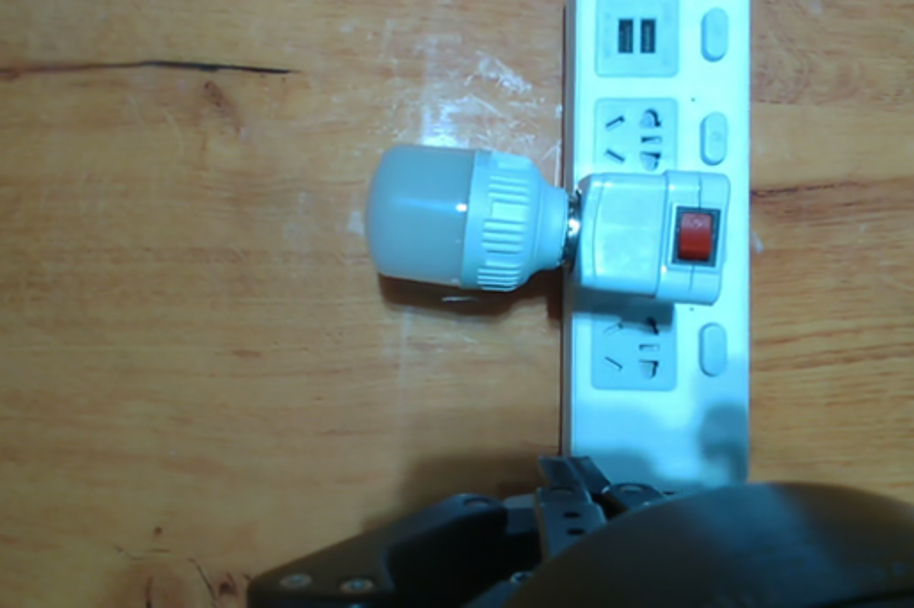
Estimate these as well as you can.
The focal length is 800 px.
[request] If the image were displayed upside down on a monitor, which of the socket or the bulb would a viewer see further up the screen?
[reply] the bulb
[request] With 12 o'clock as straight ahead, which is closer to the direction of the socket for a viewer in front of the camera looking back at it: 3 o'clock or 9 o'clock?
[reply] 9 o'clock
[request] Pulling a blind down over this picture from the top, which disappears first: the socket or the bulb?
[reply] the socket
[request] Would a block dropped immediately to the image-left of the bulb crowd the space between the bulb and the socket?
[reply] no
